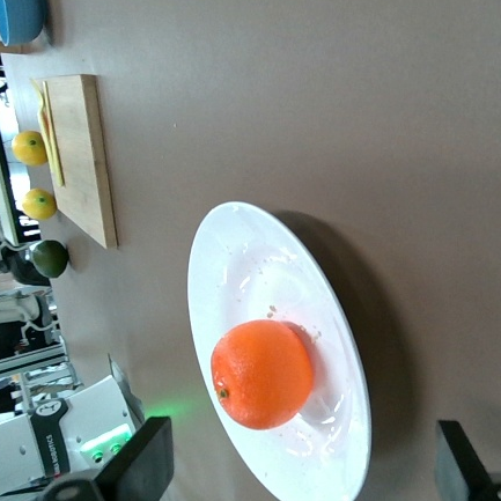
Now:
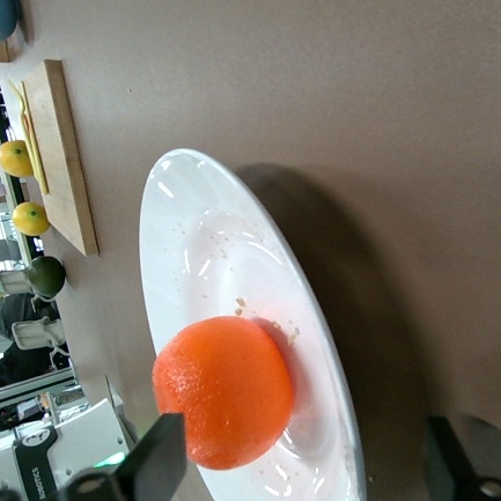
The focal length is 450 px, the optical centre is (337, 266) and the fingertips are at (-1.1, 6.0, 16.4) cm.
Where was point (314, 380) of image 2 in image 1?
[330, 369]
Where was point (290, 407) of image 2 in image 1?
[311, 387]
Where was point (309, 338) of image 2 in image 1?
[330, 340]
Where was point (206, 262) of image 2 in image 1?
[245, 276]
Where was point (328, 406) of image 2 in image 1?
[341, 388]
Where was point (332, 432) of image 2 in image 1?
[342, 405]
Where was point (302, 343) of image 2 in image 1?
[323, 342]
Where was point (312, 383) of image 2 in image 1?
[329, 371]
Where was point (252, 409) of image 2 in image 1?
[288, 387]
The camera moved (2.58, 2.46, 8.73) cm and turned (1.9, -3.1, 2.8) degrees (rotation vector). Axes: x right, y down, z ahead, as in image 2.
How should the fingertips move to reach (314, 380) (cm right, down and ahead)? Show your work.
Same point in image 1: (330, 369)
Lens distortion: small
With the camera's turn undone = (330, 369) rotated by (-1.9, 3.1, -2.8) degrees = (360, 385)
Shift in x = 360 - 314 = 46 px
Pixels from centre = 360 - 337 = 23 px
Depth = (focal length × move right - pixels from centre × move ahead) / shift = (450 × 2.58 - 23 × 8.73) / 46 = (1161 - 200.79) / 46 = 960.21 / 46 = 20.9 cm
Right of the camera = (x - centre x) × depth / focal length = (314 - 337) × 20.9 / 450 = -1.1 cm
Down from the camera = (y - centre y) × depth / focal length = (380 - 266) × 20.9 / 450 = 5.3 cm
From the fingertips = (right, down, depth) - fingertips = (-1.1, 5.3, 20.9) - (-1.1, 6.0, 16.4) = (0.0, -0.7, 4.5) cm
If I closed now, would that point be between the fingertips? no
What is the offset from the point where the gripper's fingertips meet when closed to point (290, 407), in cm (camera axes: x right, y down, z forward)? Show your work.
Same point in image 1: (311, 387)
Lens distortion: small
With the camera's turn undone = (311, 387) rotated by (-1.9, 3.1, -2.8) degrees = (342, 404)
Shift in x = 342 - 290 = 52 px
Pixels from centre = 342 - 337 = 5 px
Depth = (focal length × move right - pixels from centre × move ahead) / shift = (450 × 2.58 - 5 × 8.73) / 52 = (1161 - 43.65) / 52 = 1117.35 / 52 = 21.5 cm
Right of the camera = (x - centre x) × depth / focal length = (290 - 337) × 21.5 / 450 = -2.2 cm
Down from the camera = (y - centre y) × depth / focal length = (407 - 266) × 21.5 / 450 = 6.7 cm
From the fingertips = (right, down, depth) - fingertips = (-2.2, 6.7, 21.5) - (-1.1, 6.0, 16.4) = (-1.1, 0.7, 5.1) cm
If I closed now, would that point be between the fingertips? no
